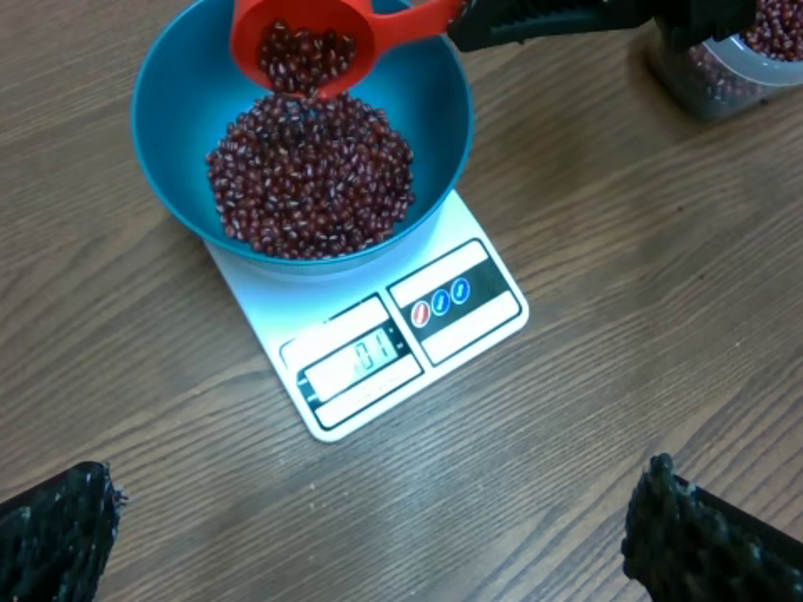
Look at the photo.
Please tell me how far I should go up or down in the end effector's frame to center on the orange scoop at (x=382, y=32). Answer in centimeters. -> 7.4cm up
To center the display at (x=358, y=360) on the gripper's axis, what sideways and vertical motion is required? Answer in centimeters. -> 1.3cm left and 9.8cm down
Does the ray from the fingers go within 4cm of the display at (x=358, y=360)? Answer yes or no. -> no
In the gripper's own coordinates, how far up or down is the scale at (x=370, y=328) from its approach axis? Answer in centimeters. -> 8.4cm down
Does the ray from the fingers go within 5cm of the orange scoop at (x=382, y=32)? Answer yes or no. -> no
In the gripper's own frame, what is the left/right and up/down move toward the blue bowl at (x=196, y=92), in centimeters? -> 10.4cm left and 4.4cm up
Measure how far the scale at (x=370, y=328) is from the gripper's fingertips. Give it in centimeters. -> 22.7cm
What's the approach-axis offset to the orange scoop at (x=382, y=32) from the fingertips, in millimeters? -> 187mm
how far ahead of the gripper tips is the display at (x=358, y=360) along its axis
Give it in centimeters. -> 19.9cm
